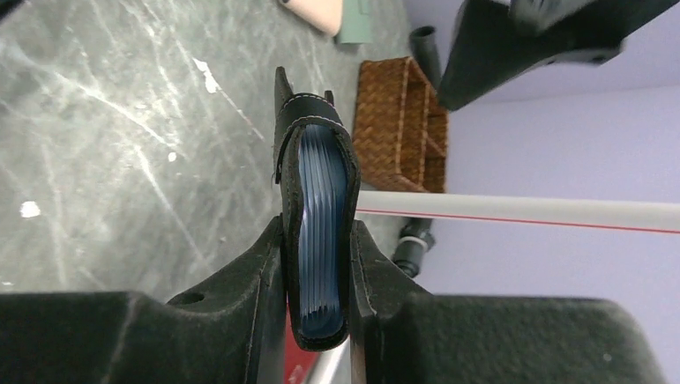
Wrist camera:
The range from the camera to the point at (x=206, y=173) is 34.6 cm.
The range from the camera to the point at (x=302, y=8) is 43.7 cm.
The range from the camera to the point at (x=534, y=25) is 13.1 cm.
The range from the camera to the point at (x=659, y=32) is 69.5 cm.
